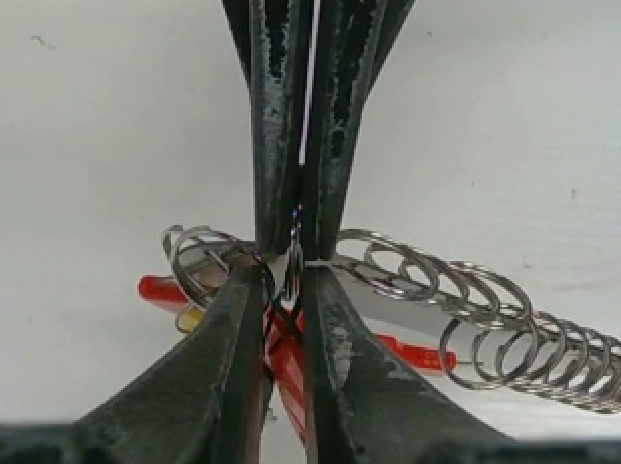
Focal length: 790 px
Q1. Would you say the spot at (123, 1) lies more than 7.6 inches from where the camera is? Answer in JSON.
A1. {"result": true}

Q2. Who is nearer to the camera, the spot at (398, 390) or the spot at (589, 272)? Answer in JSON.
A2. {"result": "spot at (398, 390)"}

Q3. Out of the spot at (406, 394) and the spot at (519, 53), which one is the farther away? Answer in JSON.
A3. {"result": "spot at (519, 53)"}

Q4. If I'm looking through this camera, how far away is the spot at (505, 85), in inches? Answer in JSON.
A4. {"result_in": 14.1}

Q5. The spot at (519, 53) to the spot at (1, 346), how far, in inches? Answer in JSON.
A5. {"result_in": 10.5}

Q6. Q: distance between the spot at (589, 272) and the spot at (505, 85), in inches? Answer in JSON.
A6. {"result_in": 3.8}

Q7. What's the depth to the spot at (1, 346), in inches? Answer in JSON.
A7. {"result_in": 13.0}

